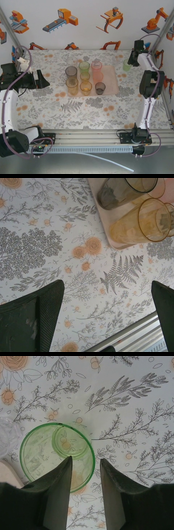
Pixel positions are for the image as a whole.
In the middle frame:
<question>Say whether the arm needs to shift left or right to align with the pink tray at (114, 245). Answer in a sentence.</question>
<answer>To bring the tool in line with the pink tray at (114, 245), nudge it right.</answer>
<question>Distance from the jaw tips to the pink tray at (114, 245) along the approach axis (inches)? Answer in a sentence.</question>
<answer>Only counting the approach direction, the pink tray at (114, 245) is forward of the fingertip plane by 8 in.</answer>
